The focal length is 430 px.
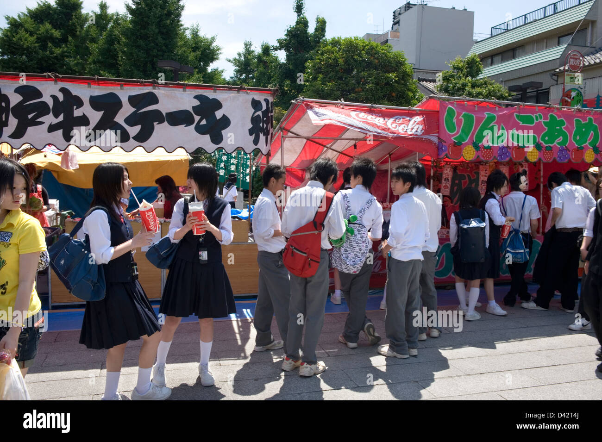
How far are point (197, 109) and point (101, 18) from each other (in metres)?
19.6

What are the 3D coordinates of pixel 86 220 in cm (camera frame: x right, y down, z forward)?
(-136, -1, 271)

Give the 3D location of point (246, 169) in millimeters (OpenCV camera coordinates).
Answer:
(-1380, -1315, 10781)

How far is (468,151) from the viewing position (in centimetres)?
611

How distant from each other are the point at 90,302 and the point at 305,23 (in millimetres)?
19538

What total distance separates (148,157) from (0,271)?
697cm

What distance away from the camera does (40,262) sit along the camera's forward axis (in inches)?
105

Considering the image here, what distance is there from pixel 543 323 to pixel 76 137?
6.09m

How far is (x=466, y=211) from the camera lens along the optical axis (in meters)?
5.29

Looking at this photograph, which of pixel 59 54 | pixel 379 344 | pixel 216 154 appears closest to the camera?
pixel 379 344

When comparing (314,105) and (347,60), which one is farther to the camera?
(347,60)

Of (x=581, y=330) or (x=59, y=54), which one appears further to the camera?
(x=59, y=54)

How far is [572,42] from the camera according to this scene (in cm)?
2198

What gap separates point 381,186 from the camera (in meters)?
9.00

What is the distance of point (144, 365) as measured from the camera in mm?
3043

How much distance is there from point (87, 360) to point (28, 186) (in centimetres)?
222

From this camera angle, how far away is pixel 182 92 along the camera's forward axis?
5.17 m

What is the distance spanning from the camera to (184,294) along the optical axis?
132 inches

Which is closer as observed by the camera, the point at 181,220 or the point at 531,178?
the point at 181,220

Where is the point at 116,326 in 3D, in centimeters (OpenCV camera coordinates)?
(-121, 69, 279)

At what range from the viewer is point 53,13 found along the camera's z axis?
21.1 m

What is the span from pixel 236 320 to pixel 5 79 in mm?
3860

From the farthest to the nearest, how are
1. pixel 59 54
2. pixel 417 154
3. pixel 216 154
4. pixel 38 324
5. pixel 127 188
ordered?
1. pixel 59 54
2. pixel 216 154
3. pixel 417 154
4. pixel 127 188
5. pixel 38 324
